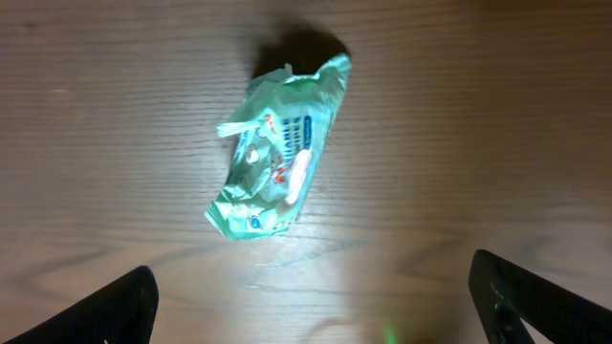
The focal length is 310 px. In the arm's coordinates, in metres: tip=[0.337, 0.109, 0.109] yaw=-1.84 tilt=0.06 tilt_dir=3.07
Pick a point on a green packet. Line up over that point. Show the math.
Green packet: at (283, 119)
Spot straight below the gripper: (302, 168)
Offset right in the image: about -0.010 m
Offset up in the image: about 0.027 m
Image right, in the arm's axes = (cos(yaw), sin(yaw)) = (cos(-1.84), sin(-1.84)) = (-0.266, -0.964)
Image up, in the arm's axes = (-sin(yaw), cos(yaw)) = (0.964, -0.266)
Move = offset right * image right + offset up * image up = -0.010 * (-0.266, -0.964) + 0.027 * (0.964, -0.266) = (0.029, 0.002) m
Target = tip + move = (0.337, 0.109) + (0.029, 0.002) = (0.366, 0.111) m
Length of the move = sqrt(0.029^2 + 0.002^2) = 0.029 m
Lined up to begin with (within 0.02 m)? 0.029 >= 0.02, so no
